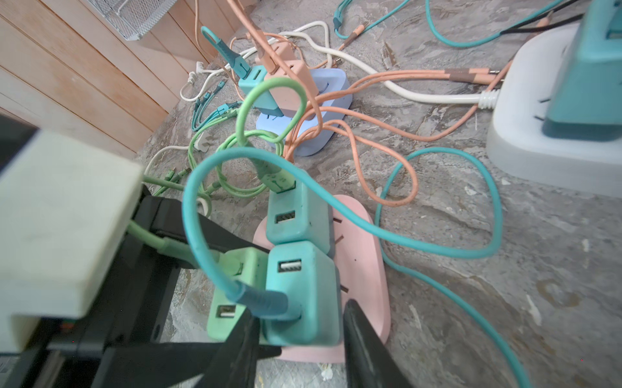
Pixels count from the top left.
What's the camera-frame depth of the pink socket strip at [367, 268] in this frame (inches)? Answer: It's roughly 5.1 in from the lens.
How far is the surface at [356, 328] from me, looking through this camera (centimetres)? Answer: Around 7.4 cm.
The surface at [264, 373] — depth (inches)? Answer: 6.2 in from the camera.
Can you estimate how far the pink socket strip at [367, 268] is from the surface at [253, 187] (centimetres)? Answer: The distance is about 16.7 cm.
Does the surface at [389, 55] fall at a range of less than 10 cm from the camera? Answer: nope
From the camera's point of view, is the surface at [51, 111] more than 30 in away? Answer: nope
